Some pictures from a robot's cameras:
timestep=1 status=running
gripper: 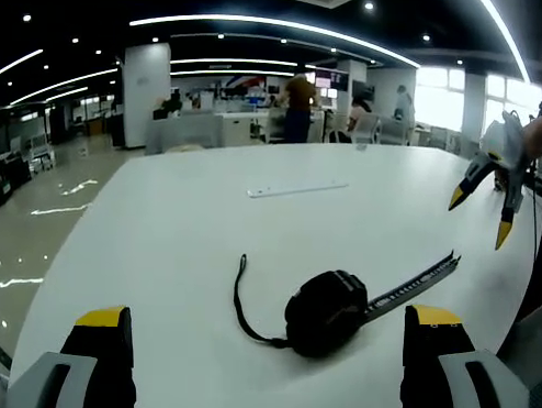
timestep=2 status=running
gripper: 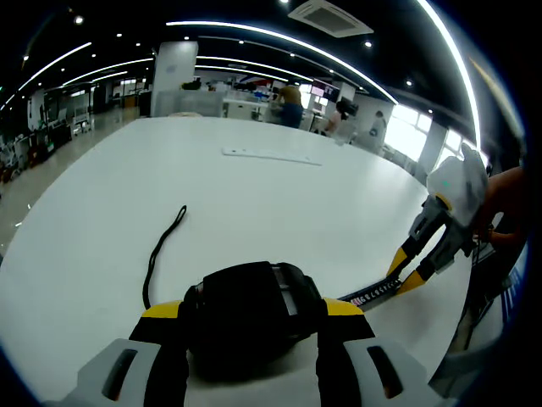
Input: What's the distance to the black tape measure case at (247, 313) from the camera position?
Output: 0.07 m
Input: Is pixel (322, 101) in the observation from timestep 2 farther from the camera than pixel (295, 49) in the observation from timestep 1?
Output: No
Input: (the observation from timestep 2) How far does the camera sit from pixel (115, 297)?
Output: 0.12 m
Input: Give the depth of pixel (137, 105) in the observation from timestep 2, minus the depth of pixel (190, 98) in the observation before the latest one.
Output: -1.59 m
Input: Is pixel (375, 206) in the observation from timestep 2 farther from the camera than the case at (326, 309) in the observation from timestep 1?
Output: Yes
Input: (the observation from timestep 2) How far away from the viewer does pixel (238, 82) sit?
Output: 4.79 m
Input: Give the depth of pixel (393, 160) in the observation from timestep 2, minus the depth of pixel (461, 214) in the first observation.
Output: 3.65 m
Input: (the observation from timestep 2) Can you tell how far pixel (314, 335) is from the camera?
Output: 0.13 m
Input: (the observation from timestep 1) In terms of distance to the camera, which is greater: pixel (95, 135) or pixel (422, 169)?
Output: Pixel (95, 135)
